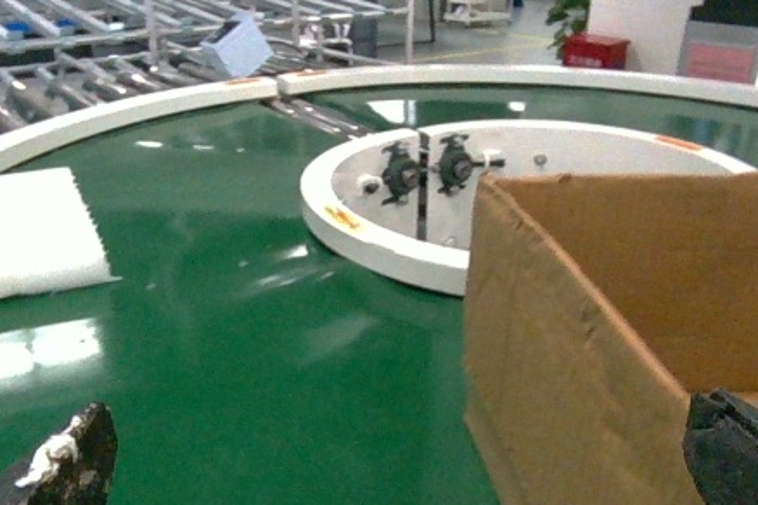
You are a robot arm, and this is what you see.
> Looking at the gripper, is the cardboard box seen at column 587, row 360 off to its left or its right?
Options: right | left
right
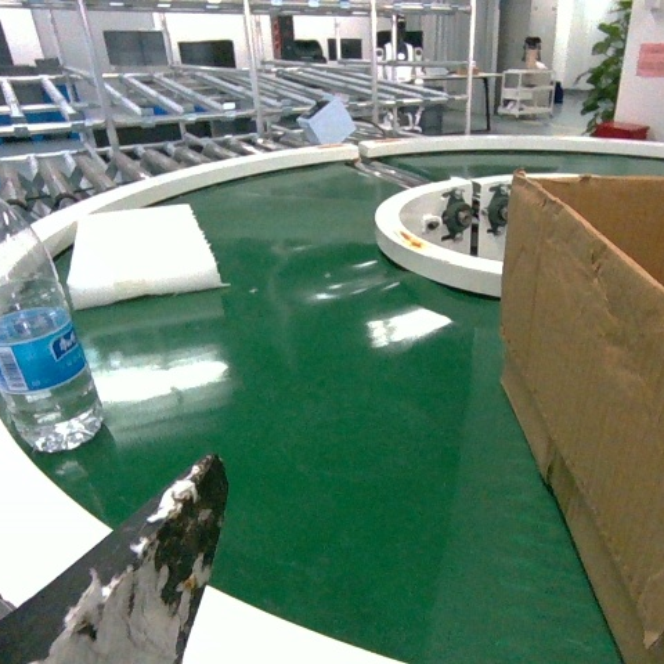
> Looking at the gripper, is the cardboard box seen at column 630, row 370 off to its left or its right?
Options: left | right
right
